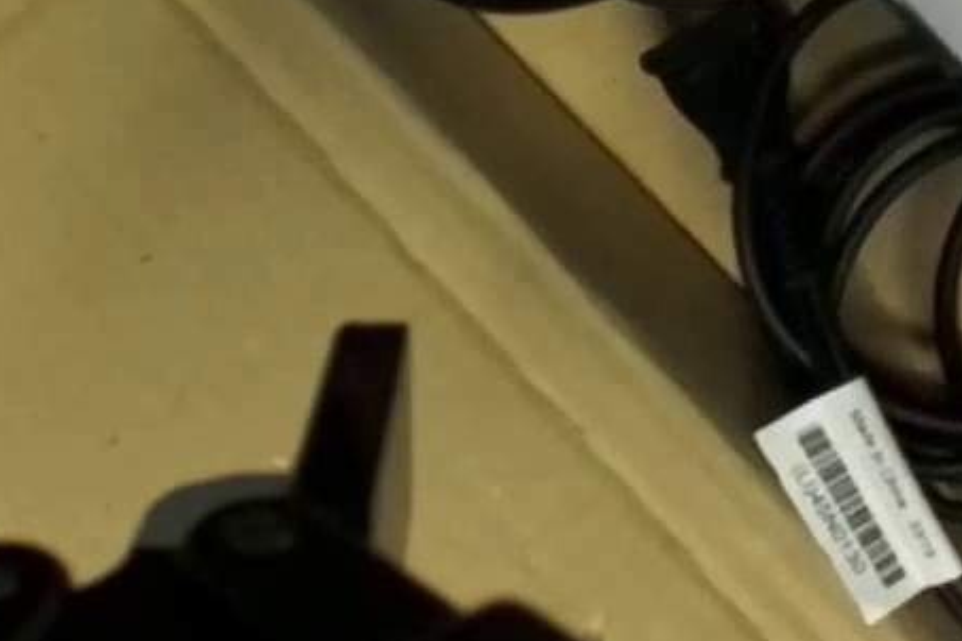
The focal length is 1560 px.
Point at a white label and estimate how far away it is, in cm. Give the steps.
Location: (829, 448)
Opposite edges: (806, 403), (914, 595)
Size in pixels = √((914 - 806)² + (595 - 403)²) = 220 px
Physical size ≈ 3.2 cm
Distance = focal length × physical size / size in pixels = 1560 × 3.2 / 220 = 22.7 cm
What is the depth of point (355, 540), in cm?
11.5
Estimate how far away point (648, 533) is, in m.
0.234
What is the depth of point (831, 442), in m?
0.230
